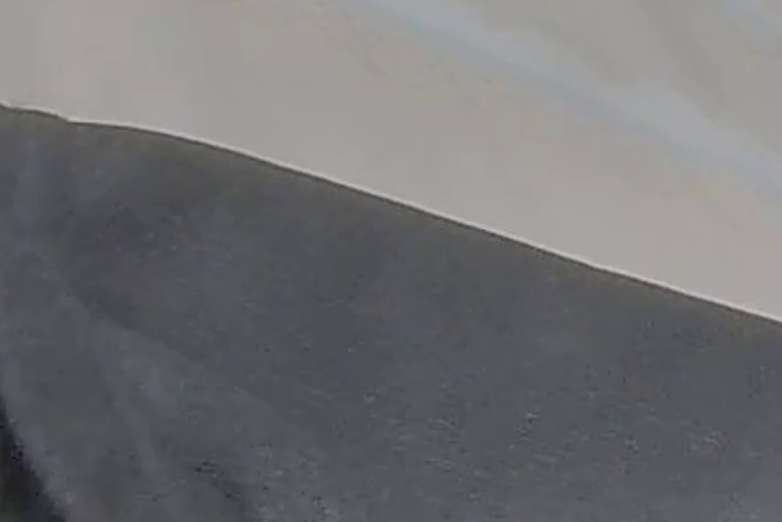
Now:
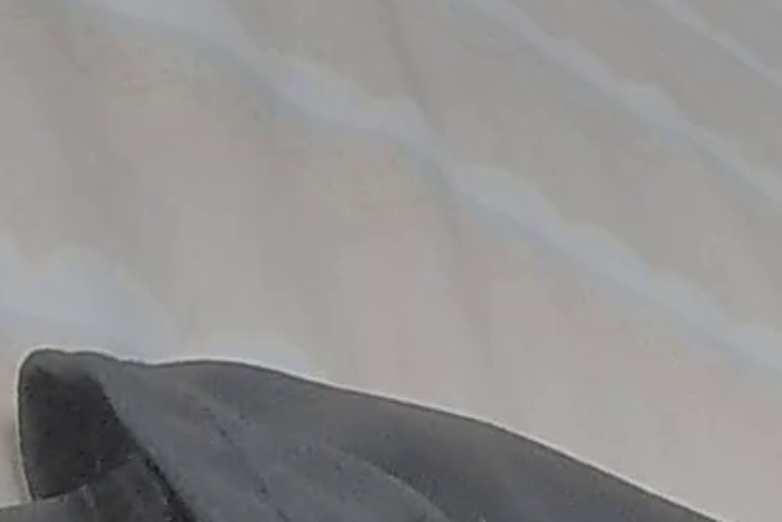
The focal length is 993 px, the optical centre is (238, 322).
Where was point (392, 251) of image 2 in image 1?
out of view
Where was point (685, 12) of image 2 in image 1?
out of view
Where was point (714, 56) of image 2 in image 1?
out of view
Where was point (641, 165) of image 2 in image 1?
out of view
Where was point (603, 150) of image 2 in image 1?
out of view
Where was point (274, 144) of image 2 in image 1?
out of view
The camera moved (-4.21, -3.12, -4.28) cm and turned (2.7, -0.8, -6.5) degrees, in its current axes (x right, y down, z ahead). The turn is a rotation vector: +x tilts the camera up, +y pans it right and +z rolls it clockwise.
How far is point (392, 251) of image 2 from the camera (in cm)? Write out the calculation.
Match in image 1: out of view, so can't triangulate
Estimated depth: about 19.5 cm
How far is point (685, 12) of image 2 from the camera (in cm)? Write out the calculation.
Match in image 1: out of view, so can't triangulate
Estimated depth: about 33.7 cm
